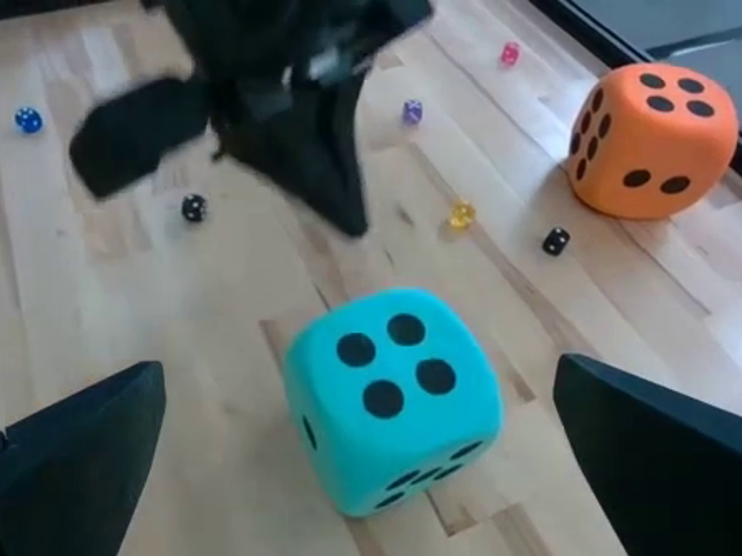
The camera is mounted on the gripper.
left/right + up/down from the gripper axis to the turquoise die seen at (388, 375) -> right by 1.8 centimeters and down by 5.7 centimeters
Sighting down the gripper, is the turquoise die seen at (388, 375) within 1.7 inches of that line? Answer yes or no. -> no
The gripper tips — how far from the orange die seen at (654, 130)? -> 32.8 centimeters
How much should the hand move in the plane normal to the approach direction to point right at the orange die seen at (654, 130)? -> right by 19.9 centimeters and up by 3.4 centimeters
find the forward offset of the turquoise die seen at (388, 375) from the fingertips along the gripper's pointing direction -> 11.0 centimeters
